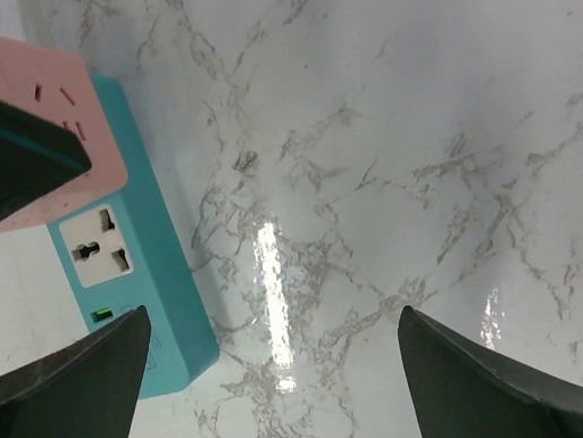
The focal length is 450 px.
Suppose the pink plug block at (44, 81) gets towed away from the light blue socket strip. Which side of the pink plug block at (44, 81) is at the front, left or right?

left

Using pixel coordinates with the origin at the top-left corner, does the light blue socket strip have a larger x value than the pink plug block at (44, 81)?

yes

